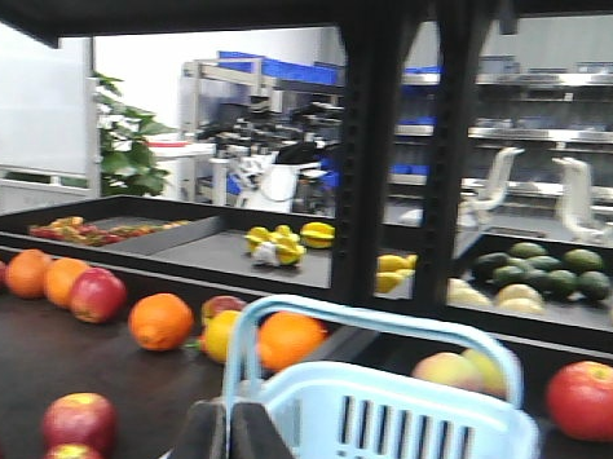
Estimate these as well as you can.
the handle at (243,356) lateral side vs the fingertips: Right
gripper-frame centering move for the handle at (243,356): Right: 16 mm / down: 147 mm
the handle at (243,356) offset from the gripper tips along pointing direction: 325 mm
